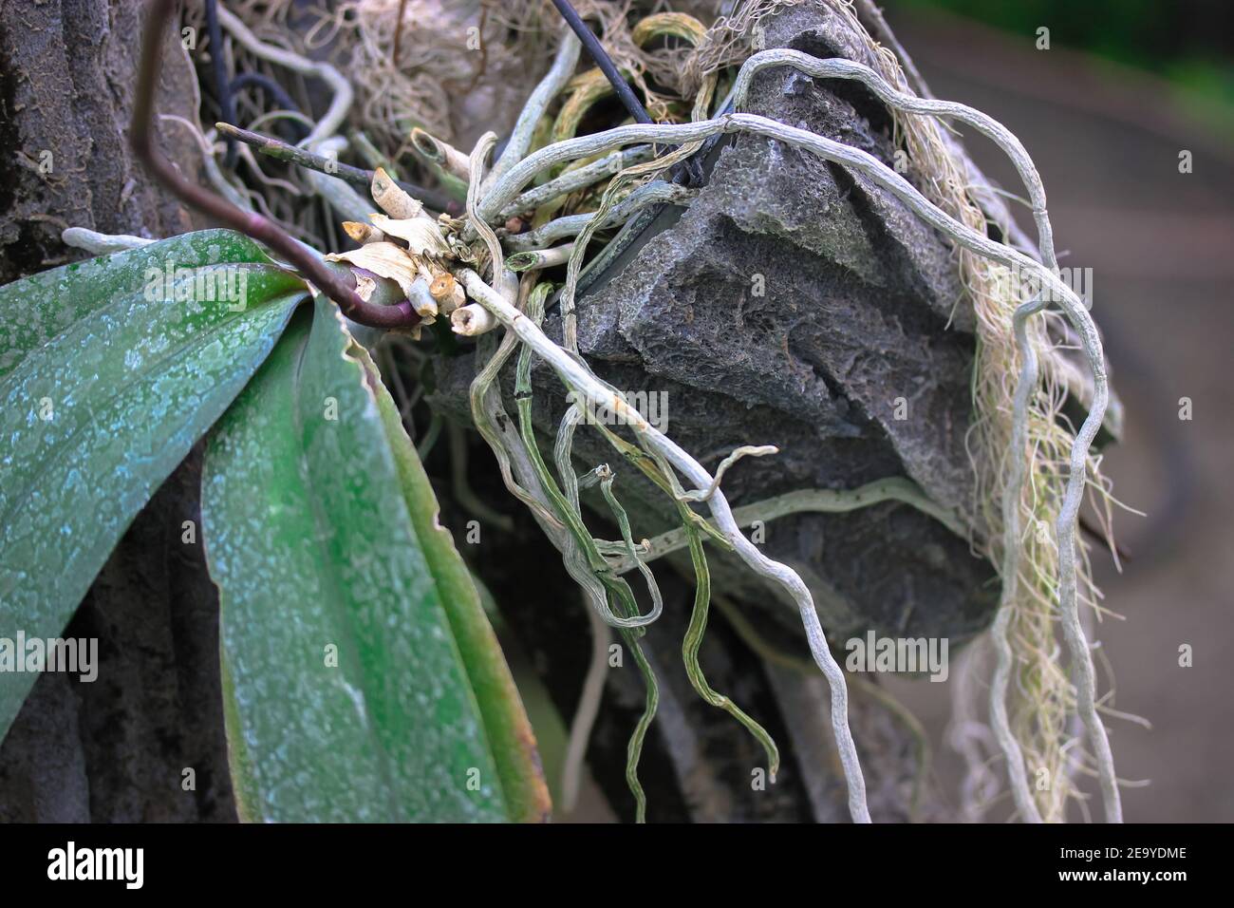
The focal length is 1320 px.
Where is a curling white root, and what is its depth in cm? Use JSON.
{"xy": [715, 505], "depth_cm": 38.6}
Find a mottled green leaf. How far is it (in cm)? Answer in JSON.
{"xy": [340, 605], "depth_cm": 36.5}
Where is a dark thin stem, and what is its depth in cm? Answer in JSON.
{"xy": [331, 165], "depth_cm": 44.1}
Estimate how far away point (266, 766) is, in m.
0.36
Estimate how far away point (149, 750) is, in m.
0.49
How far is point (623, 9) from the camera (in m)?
0.50
